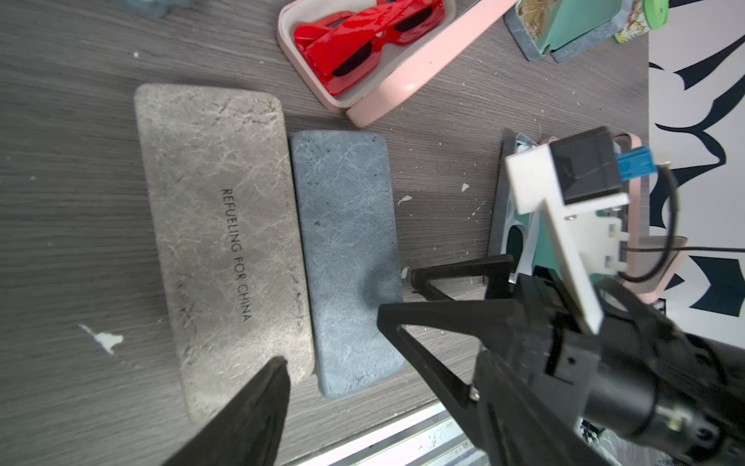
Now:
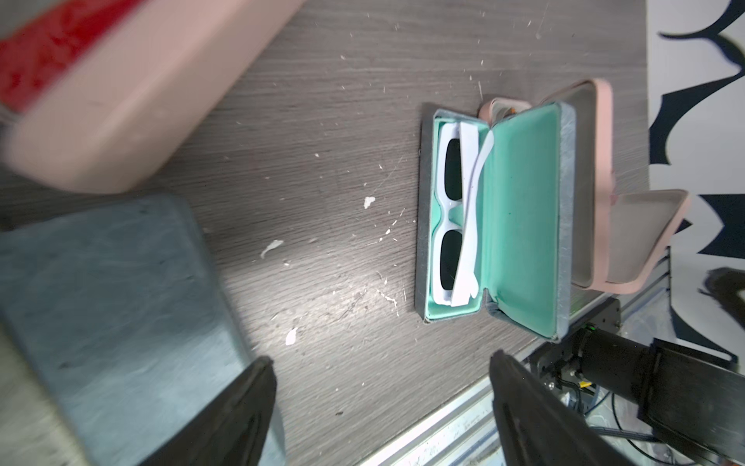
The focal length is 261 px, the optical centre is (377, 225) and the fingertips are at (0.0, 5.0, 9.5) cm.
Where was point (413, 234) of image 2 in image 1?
[489, 221]
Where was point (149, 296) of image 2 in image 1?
[364, 195]
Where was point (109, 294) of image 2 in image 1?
[347, 185]
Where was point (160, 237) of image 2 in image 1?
[377, 159]
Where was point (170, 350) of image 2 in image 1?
[367, 236]
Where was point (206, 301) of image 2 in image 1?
[390, 210]
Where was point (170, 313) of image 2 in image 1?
[372, 211]
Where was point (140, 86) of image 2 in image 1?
[444, 60]
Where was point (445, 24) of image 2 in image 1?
[523, 79]
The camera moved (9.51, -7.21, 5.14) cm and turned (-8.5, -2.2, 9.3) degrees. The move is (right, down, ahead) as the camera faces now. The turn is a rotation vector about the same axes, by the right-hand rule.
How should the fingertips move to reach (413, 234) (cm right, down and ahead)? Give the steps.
In image 1: (489, 221)
Lens distortion: small
Corrected for the turn = (489, 221) rotated by (8.5, 2.2, -9.3) degrees = (498, 162)
Shift in x = 498 - 413 = 85 px
Pixels from centre = 498 - 377 = 121 px
Depth = (focal length * move right - pixels from centre * move ahead) / shift = (261 * 9.51 - 121 * 5.14) / 85 = (2482.11 - 621.94) / 85 = 1860.17 / 85 = 21.9 cm
Right of the camera = (x - centre x) * depth / focal length = (413 - 377) * 21.9 / 261 = 3.0 cm
Down from the camera = (y - centre y) * depth / focal length = (234 - 225) * 21.9 / 261 = 0.8 cm
Offset = (right, down, depth) - fingertips = (3.0, 0.8, 21.9) - (0.0, 5.0, 9.5) = (3.0, -4.2, 12.4) cm
Between the fingers? no
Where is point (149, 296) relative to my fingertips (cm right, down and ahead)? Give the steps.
In image 1: (364, 195)
Lens distortion: small
Corrected for the turn = (364, 195) rotated by (8.5, 2.2, -9.3) degrees = (366, 157)
Shift in x = 366 - 149 = 217 px
Pixels from centre = 366 - 377 = -11 px
Depth = (focal length * move right - pixels from centre * move ahead) / shift = (261 * 9.51 - (-11) * 5.14) / 217 = (2482.11 - (-56.54)) / 217 = 2538.65 / 217 = 11.7 cm
Right of the camera ~ -10.3 cm
Down from the camera ~ 3.0 cm
Offset = (right, down, depth) - fingertips = (-10.3, 3.0, 11.7) - (0.0, 5.0, 9.5) = (-10.3, -2.0, 2.2) cm
Between the fingers? no
